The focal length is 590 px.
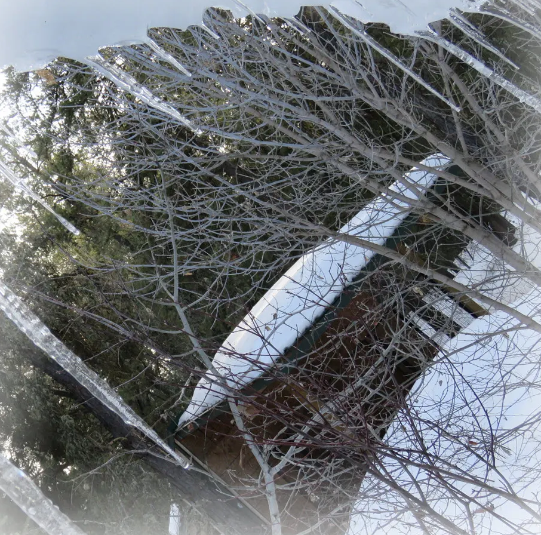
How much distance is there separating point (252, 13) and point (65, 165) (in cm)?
770

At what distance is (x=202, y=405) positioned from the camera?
601 cm

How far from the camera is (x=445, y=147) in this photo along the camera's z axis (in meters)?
4.93

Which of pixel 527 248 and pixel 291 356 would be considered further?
pixel 527 248

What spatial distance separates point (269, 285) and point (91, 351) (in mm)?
3017

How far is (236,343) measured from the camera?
20.3ft

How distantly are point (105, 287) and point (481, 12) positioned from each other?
7.51m

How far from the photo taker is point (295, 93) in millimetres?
5324

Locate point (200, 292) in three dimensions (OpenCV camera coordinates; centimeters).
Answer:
(-109, 40, 923)

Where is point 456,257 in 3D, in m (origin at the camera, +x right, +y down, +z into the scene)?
(2.20, -0.12, 6.93)

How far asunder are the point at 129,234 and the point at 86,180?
104cm

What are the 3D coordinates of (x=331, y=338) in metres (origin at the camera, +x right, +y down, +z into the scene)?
(0.50, 0.58, 4.83)

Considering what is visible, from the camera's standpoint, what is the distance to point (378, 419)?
5715mm

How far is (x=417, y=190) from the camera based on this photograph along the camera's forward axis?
5.03 metres

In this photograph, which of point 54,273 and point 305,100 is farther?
point 54,273

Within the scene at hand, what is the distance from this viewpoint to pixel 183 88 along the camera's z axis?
6757 mm

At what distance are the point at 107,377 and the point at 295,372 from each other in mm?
4411

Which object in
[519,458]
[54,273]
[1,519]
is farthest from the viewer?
[54,273]

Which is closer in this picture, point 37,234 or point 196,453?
point 196,453

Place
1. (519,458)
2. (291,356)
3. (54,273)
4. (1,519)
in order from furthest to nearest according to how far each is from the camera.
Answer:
(54,273), (1,519), (291,356), (519,458)

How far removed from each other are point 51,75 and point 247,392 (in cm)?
489

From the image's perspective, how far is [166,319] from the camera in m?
9.27

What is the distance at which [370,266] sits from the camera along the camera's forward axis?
6.37 meters
